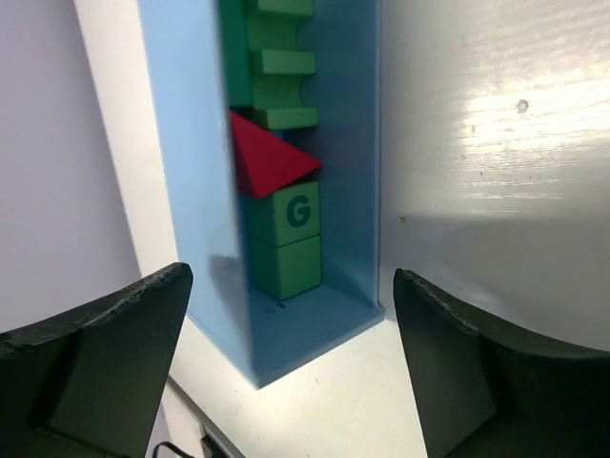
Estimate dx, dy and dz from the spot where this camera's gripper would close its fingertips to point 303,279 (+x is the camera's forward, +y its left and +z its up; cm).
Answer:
(5.2, -0.5, -0.8)

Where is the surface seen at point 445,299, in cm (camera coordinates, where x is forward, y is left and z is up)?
(10.6, -4.0, -1.9)

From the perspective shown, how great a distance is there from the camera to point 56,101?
53.7 centimetres

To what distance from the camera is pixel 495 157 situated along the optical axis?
5.08 inches

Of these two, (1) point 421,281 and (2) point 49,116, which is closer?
(1) point 421,281

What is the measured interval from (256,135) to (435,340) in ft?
0.364

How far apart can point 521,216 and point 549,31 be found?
0.184 feet

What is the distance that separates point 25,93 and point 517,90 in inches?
24.52

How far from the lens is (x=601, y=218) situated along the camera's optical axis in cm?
10.9

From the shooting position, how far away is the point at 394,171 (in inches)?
6.46

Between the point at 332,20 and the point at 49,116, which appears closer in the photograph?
the point at 332,20

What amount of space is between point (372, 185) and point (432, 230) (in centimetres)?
3.4

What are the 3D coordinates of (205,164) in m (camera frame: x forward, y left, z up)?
(0.141, 0.037, 0.026)

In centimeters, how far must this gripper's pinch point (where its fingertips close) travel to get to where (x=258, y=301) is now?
5.3

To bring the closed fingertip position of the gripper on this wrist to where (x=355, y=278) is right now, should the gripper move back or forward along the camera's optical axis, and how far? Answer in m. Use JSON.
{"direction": "forward", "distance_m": 0.042}

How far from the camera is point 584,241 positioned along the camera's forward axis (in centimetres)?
11.4

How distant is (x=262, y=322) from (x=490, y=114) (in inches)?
5.03

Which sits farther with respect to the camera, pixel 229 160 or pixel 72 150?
pixel 72 150

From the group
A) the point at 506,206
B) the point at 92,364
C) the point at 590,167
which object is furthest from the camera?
the point at 506,206

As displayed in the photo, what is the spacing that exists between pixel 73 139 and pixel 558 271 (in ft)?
2.052

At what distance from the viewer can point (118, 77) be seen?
1.445ft

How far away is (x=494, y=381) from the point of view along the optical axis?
0.230 ft

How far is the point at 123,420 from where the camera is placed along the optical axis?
9.8cm

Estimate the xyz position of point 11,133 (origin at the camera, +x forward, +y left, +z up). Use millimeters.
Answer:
(510, 403, 137)

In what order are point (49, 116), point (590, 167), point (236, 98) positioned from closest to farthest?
point (590, 167), point (236, 98), point (49, 116)

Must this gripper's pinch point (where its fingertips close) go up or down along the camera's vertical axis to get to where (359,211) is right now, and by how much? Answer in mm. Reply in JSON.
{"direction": "up", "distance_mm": 27}

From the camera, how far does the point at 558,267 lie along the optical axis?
0.399 ft
